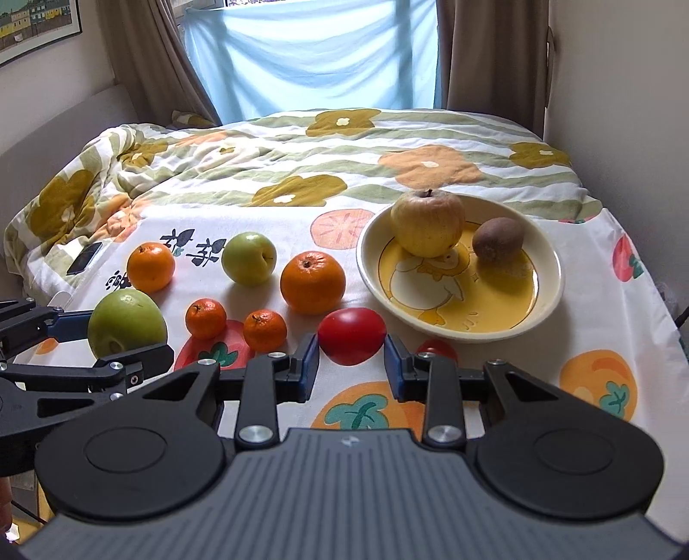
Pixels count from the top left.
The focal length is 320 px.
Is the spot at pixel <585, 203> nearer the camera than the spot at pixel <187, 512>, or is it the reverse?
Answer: the spot at pixel <187, 512>
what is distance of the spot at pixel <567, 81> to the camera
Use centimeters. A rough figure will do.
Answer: 89 cm
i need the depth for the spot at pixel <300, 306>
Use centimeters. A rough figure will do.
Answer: 27 cm
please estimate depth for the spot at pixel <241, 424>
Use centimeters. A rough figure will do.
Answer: 6 cm
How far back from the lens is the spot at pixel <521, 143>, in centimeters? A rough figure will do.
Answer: 95 cm
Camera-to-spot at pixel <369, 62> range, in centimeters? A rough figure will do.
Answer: 133 cm
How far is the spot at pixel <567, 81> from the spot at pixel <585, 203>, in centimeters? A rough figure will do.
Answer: 69 cm
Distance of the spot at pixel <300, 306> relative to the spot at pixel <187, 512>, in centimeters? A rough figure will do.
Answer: 23 cm
